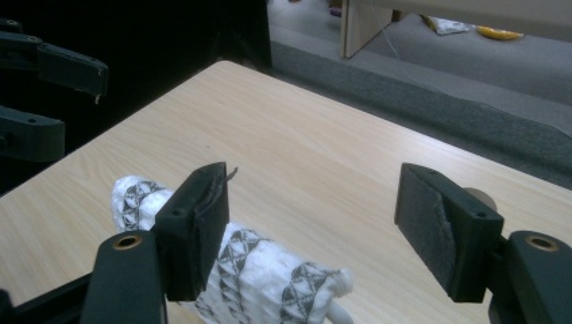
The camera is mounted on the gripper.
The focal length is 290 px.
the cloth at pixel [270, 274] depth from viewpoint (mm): 127
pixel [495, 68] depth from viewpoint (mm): 1556
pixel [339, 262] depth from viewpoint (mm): 326
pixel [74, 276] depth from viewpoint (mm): 344
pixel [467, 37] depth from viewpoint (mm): 1778
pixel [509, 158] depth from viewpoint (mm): 1168
